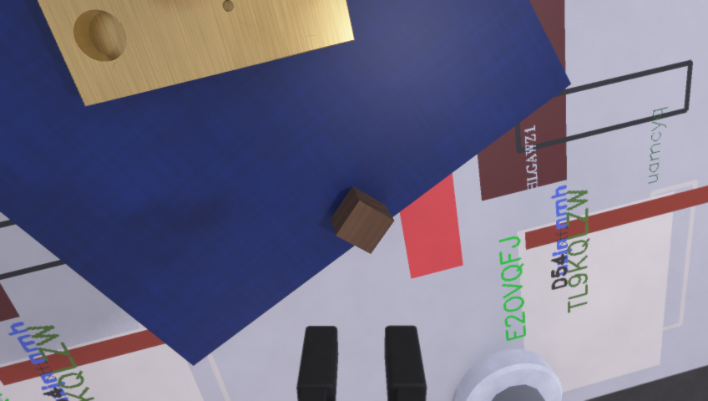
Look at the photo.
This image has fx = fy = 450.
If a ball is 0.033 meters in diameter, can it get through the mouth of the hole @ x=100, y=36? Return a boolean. False
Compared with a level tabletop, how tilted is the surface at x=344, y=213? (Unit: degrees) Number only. 90
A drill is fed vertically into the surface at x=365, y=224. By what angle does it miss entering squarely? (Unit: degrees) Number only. 0
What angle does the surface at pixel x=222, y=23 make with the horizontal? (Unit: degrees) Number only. 0
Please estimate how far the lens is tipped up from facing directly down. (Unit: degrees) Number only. 23
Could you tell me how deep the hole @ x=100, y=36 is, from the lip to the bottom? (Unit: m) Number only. 0.019
